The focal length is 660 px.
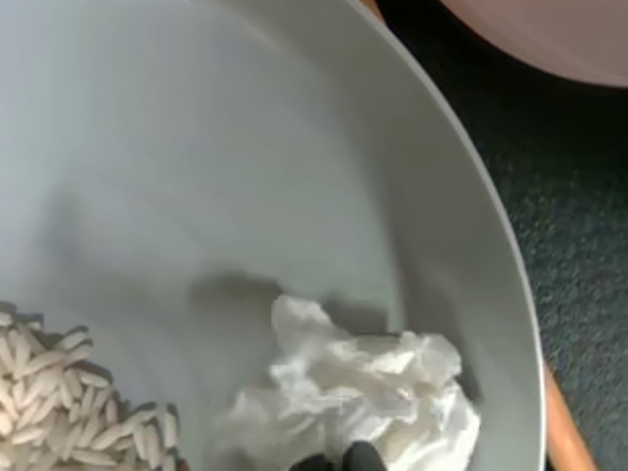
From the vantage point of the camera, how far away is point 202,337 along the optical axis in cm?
11.8

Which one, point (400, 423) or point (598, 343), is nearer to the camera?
point (400, 423)

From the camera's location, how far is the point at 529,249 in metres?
0.132

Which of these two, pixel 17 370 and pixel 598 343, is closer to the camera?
pixel 17 370

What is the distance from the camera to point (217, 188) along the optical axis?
116mm

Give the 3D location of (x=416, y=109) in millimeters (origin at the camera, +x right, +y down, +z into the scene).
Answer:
(17, -20, 106)

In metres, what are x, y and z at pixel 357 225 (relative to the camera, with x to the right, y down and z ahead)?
(0.008, -0.002, 0.121)

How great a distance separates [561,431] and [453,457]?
3.5 centimetres

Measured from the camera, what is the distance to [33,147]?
109 mm

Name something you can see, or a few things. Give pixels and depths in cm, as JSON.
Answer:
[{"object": "round tray", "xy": [455, 233], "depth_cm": 11.4}, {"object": "tissue", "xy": [363, 394], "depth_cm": 11.3}, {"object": "plate", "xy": [98, 141], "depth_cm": 11.1}]

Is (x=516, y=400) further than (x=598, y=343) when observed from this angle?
No

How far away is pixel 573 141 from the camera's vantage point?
0.433ft

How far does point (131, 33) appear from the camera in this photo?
0.110m

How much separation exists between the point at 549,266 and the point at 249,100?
6.8cm

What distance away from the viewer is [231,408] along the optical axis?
12.0 centimetres

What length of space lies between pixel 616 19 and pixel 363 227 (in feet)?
0.189

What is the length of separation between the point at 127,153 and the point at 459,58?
63 mm

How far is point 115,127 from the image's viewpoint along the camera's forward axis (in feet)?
0.366
